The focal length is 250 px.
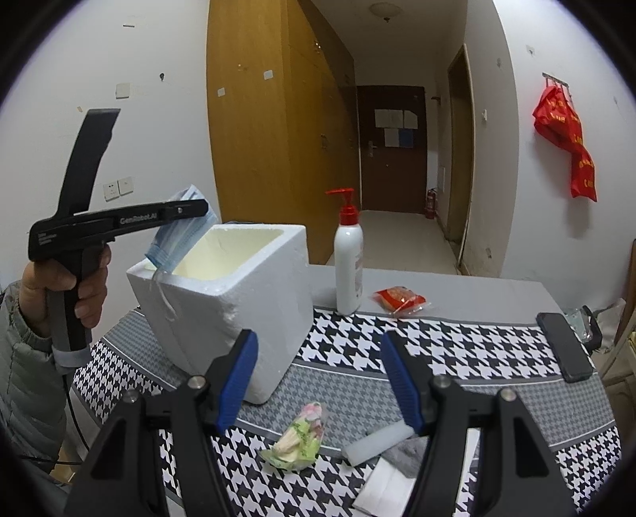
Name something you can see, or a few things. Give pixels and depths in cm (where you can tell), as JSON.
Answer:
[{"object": "grey sock", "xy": [405, 453], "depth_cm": 17.0}, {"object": "black phone", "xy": [564, 346]}, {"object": "houndstooth tablecloth", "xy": [457, 350], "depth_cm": 30.0}, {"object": "white cloth", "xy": [381, 481]}, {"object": "white roll", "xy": [377, 441], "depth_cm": 18.1}, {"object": "white foam box", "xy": [238, 302], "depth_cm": 19.5}]

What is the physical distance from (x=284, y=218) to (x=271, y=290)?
4.373 ft

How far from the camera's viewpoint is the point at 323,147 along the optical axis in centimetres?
187.8

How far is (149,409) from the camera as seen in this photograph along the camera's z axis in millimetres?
60

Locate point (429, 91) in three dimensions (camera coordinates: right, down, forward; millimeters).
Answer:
(1641, -2664, 2606)

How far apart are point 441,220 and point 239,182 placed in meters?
2.57

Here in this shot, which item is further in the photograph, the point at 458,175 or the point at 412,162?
the point at 412,162

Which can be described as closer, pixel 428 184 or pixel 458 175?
pixel 458 175

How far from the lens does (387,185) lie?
3.56 metres

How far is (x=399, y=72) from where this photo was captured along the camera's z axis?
260.2 cm

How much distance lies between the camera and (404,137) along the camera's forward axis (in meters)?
3.11

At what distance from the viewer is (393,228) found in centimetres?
302.6

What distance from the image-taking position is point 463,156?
6.767 ft

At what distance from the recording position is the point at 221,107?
1.25m

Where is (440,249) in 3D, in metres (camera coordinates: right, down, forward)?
(1.318, -0.224, 2.394)

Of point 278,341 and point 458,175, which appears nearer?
point 278,341

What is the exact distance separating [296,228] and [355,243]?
9.3 cm

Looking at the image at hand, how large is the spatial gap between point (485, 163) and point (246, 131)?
162.7 centimetres
